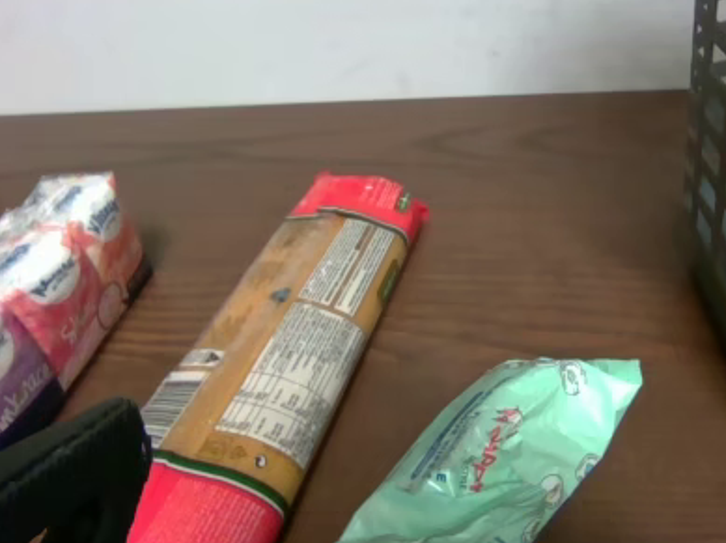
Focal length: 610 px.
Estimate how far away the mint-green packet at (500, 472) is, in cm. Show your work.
Physical span: about 5.5 cm
Edge pixels: (436, 419), (551, 514)
Span in pixels = sqrt((551 - 436)^2 + (514 - 419)^2) = 149 px
Depth = focal length * physical span / span in pixels = 610 * 5.5 / 149 = 22.5 cm
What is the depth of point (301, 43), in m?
0.59
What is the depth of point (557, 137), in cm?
53.0
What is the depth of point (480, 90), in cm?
60.9
